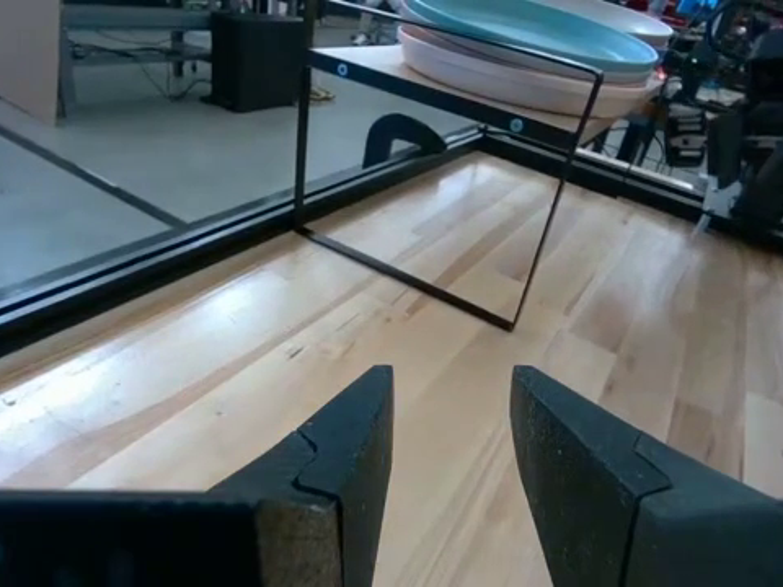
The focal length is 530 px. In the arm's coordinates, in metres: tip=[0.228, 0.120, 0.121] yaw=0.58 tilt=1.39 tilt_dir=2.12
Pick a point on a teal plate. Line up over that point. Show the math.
Teal plate: at (540, 25)
Where the gripper would land: below the image
Gap right in the image ≈ 0.085 m
Gap up in the image ≈ 0.400 m
Image right, in the arm's axes = (cos(yaw), sin(yaw)) = (cos(0.58), sin(0.58)) = (0.836, 0.548)
Image up, in the arm's axes = (-sin(yaw), cos(yaw)) = (-0.548, 0.836)
Move = gap right × image right + gap up × image up = 0.085 × (0.836, 0.548) + 0.400 × (-0.548, 0.836) = (-0.148, 0.381) m
Goal = tip + move = (0.228, 0.120) + (-0.148, 0.381) = (0.080, 0.501) m
Distance to move = √((-0.148)² + 0.381²) = 0.409 m
Lined up before the move (within 0.02 m)? 0.409 ≥ 0.02, so no
